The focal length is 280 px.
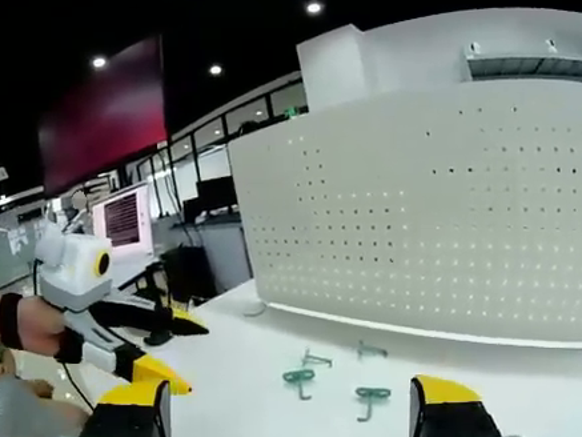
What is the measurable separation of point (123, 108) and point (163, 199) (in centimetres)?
583.2

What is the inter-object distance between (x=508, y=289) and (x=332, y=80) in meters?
2.79

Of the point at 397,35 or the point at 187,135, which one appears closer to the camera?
the point at 397,35

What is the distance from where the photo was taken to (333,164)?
43.9cm

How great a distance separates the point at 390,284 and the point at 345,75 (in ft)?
8.69

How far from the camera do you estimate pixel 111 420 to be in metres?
0.06

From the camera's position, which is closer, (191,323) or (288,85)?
(191,323)

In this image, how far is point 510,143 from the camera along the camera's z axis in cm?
26.7

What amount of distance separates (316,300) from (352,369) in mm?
185

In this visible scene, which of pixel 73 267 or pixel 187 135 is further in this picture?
pixel 187 135

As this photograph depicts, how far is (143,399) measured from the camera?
0.251ft

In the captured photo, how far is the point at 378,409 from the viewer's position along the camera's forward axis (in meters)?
0.26

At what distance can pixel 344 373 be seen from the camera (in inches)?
13.61

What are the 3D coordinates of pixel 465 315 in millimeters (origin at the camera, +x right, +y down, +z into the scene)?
(264, 138, 347)

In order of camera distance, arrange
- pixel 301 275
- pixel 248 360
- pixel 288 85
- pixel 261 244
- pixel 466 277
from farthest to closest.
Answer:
pixel 288 85 > pixel 261 244 > pixel 301 275 > pixel 248 360 > pixel 466 277

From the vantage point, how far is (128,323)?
0.25 m

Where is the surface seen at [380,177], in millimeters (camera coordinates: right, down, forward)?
(130, -61, 396)

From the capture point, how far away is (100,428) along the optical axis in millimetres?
54

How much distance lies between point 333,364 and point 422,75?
280.9 centimetres

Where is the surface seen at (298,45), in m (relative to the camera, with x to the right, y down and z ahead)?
(0.091, -1.973, 2.773)

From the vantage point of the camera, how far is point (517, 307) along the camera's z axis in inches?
11.45

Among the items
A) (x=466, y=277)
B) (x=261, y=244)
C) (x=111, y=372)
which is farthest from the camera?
(x=261, y=244)

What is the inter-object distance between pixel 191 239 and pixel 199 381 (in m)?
2.51
